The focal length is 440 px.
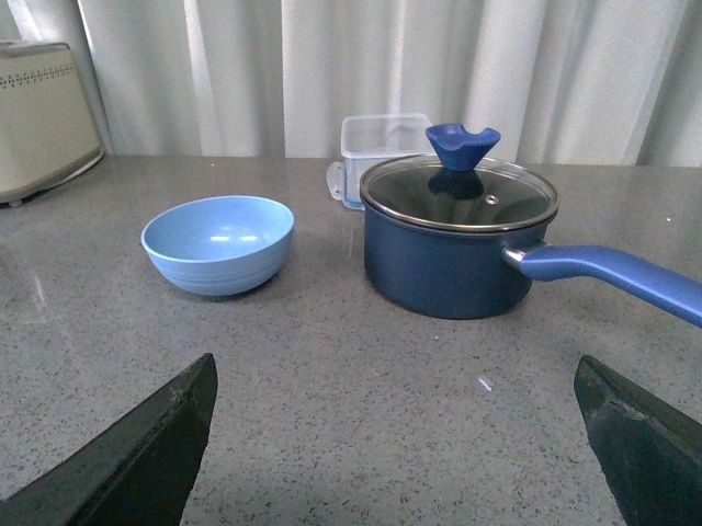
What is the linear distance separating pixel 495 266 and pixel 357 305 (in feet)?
0.400

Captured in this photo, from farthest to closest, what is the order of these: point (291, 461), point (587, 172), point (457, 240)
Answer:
point (587, 172) → point (457, 240) → point (291, 461)

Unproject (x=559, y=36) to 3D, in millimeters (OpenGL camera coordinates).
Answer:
(315, 350, -653)

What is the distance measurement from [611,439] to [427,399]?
0.214 meters

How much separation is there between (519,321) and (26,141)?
0.648m

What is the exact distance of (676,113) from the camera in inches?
27.86

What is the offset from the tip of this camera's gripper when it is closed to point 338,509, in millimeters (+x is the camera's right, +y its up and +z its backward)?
(-15, -106, -130)

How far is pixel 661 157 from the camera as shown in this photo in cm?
74.8

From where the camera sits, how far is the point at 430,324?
14.30 inches

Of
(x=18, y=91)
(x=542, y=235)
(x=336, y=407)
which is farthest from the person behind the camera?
(x=18, y=91)

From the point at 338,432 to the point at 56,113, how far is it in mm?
643

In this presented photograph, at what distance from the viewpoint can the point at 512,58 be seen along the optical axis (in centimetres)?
65.0

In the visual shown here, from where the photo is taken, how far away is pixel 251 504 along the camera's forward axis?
233 mm

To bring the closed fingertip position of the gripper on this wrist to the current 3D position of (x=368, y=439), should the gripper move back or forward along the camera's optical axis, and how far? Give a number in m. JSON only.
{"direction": "forward", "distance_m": 0.166}

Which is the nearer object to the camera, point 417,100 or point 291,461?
point 291,461

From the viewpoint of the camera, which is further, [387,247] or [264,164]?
[264,164]

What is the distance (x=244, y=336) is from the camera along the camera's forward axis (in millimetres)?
350

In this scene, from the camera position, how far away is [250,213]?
1.485 ft

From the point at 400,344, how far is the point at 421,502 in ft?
0.418

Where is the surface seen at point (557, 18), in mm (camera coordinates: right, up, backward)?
(305, 371, -640)

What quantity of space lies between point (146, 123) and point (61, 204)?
8.80 inches

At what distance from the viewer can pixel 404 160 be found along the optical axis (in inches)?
17.24

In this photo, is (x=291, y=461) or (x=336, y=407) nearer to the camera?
(x=291, y=461)

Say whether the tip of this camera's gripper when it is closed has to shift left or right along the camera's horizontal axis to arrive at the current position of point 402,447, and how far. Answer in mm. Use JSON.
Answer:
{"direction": "right", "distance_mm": 23}

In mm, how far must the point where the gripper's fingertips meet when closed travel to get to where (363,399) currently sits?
205

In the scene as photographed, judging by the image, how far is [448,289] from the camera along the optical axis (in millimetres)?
349

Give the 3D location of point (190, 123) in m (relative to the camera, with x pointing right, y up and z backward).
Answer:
(-0.277, 0.250, -0.747)
